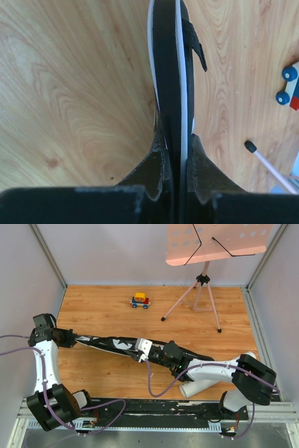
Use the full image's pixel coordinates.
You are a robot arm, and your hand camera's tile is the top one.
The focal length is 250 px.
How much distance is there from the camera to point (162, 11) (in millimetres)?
113

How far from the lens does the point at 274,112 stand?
54.1cm

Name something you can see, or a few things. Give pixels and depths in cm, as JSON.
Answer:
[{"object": "black bag", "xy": [166, 54], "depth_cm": 11.1}]

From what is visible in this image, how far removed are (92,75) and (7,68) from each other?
0.248ft

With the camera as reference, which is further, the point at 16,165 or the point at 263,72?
the point at 263,72

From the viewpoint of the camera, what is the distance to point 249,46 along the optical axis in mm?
362

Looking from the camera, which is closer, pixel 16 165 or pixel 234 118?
pixel 16 165

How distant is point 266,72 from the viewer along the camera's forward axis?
1.406 feet

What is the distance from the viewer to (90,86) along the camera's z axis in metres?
0.279

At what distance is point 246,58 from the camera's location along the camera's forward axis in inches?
14.85

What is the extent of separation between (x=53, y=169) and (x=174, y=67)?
267 millimetres

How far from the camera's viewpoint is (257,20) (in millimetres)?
338

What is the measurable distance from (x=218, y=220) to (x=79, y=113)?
0.276 meters

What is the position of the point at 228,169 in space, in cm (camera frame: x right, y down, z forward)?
(19.6, 14.3, 60.0)

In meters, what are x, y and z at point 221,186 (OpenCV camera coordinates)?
(0.022, 0.023, 0.074)

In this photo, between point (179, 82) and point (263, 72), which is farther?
point (263, 72)

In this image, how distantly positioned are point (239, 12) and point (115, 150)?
25.1 centimetres

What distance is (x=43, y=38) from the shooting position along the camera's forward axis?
22.8 cm
